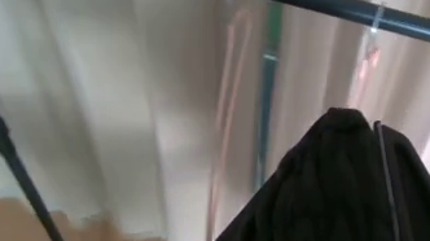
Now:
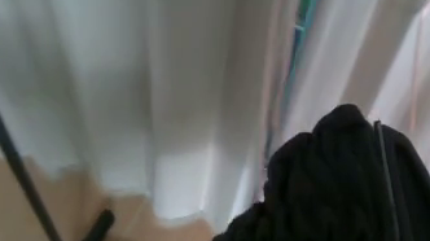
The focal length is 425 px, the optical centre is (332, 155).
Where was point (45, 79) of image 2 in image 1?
[68, 141]
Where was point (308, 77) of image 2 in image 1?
[281, 119]
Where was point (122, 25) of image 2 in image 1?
[126, 90]
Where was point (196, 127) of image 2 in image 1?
[197, 171]
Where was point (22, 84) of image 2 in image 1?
[49, 147]
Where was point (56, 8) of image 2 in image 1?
[72, 81]
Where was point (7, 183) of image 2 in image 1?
[39, 236]
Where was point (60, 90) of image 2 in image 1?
[80, 149]
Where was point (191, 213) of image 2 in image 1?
out of view
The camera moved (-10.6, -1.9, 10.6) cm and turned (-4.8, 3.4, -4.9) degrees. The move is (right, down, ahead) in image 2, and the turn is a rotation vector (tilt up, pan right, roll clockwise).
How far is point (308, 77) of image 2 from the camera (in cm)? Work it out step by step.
Match in image 1: (281, 119)
Lens distortion: small
Without the rotation = (281, 119) rotated by (4.8, -3.4, 4.9) degrees = (259, 77)
Parallax in x = 259 − 308 = -49 px
Pixels from centre = 259 − 332 = -73 px
Depth = (focal length × move right − pixels from centre × move ahead) ÷ parallax = (425 × (-10.6) − (-73) × 10.6) ÷ (-49) = (-4505 − (-773.8)) ÷ (-49) = -3731.2 ÷ (-49) = 76.1 cm
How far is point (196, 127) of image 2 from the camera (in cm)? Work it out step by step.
Match in image 1: (197, 171)
Lens distortion: small
Without the rotation = (197, 171) rotated by (4.8, -3.4, 4.9) degrees = (169, 122)
Parallax in x = 169 − 196 = -27 px
Pixels from centre = 169 − 332 = -163 px
Depth = (focal length × move right − pixels from centre × move ahead) ÷ parallax = (425 × (-10.6) − (-163) × 10.6) ÷ (-27) = (-4505 − (-1727.8)) ÷ (-27) = -2777.2 ÷ (-27) = 102.9 cm
